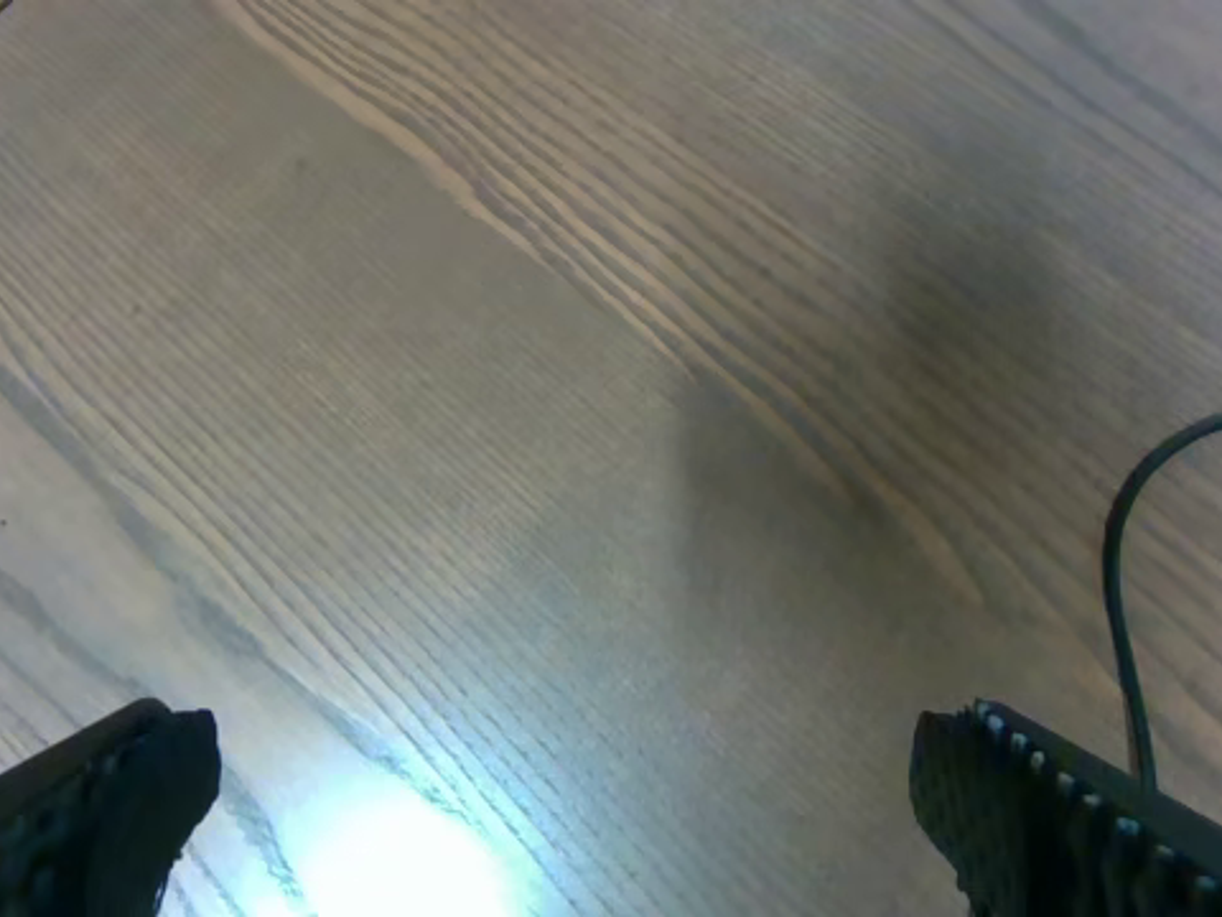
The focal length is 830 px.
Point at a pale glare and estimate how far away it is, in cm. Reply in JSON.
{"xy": [400, 862], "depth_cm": 29.9}
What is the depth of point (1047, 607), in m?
0.303
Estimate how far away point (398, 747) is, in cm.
30.8
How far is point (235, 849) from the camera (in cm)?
30.4
